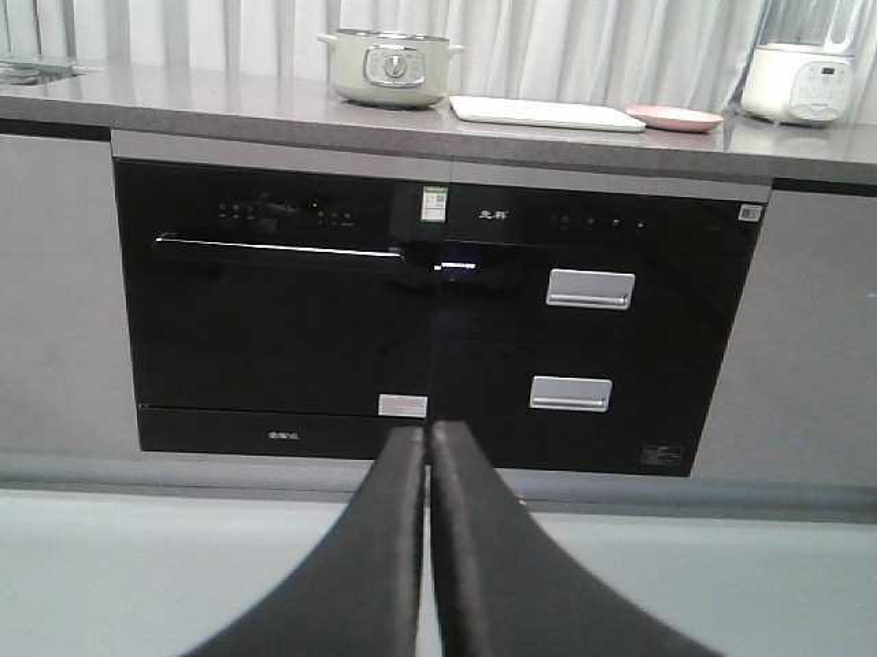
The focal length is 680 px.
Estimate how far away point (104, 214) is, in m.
1.21
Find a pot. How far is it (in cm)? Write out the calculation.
Position in the image: (393, 69)
Edges: (331, 64), (447, 73)
Apparent size = √((447 - 331)² + (73 - 64)²) = 116 px
Physical size ≈ 23.5 cm
Depth = focal length × physical size / apparent size = 680 × 23.5 / 116 = 137.8 cm
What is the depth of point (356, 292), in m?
1.30
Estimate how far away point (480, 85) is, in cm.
177.6
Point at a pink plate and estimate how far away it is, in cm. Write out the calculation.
Position in the image: (677, 119)
Edges: (626, 112), (717, 125)
Apparent size = √((717 - 626)² + (125 - 112)²) = 92 px
Physical size ≈ 18.4 cm
Depth = focal length × physical size / apparent size = 680 × 18.4 / 92 = 136.0 cm
